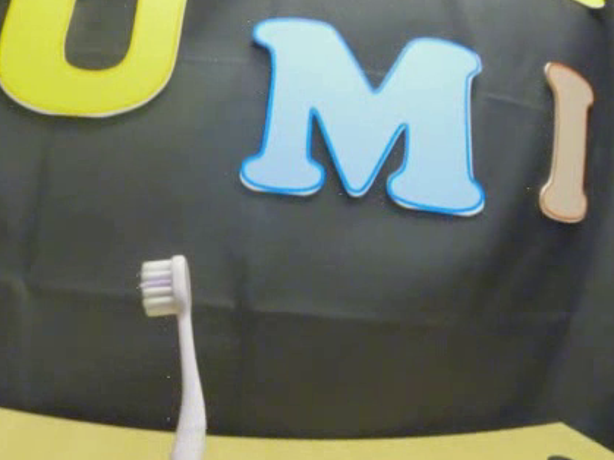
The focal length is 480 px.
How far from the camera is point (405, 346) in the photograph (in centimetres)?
74.2

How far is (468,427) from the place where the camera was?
2.522 feet

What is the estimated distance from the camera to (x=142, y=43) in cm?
67.3

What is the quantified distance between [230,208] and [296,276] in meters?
0.15

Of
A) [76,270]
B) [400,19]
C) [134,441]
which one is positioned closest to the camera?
[134,441]

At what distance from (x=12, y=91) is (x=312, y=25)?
0.52 m

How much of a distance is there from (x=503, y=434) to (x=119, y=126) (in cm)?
85.7

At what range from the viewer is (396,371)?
73.7 centimetres

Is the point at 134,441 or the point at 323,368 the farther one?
the point at 323,368

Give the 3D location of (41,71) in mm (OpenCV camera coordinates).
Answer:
(-407, -309, 633)

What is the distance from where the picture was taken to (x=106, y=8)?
665 millimetres

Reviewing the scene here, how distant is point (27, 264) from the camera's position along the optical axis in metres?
0.61

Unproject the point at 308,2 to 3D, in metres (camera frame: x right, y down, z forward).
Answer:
(0.030, -0.452, 0.740)

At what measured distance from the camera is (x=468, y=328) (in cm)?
76.7

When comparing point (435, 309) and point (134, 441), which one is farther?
point (435, 309)

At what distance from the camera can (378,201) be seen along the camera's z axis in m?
0.74

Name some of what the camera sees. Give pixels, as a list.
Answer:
- toothbrush (189, 427)

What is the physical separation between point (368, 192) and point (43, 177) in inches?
19.97
